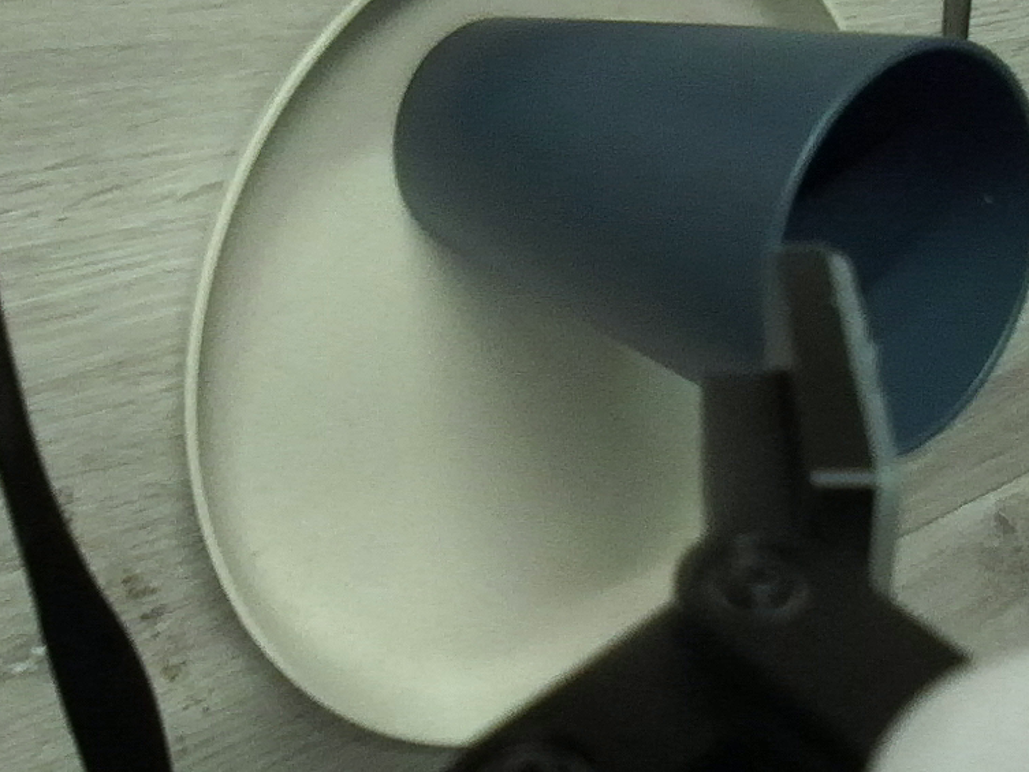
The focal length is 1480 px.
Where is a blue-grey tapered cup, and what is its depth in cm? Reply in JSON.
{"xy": [625, 153], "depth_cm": 31.0}
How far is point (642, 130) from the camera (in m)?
0.31
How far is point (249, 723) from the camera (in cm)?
40.5
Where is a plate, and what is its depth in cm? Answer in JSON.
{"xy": [442, 440], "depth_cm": 42.1}
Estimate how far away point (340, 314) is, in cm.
38.8
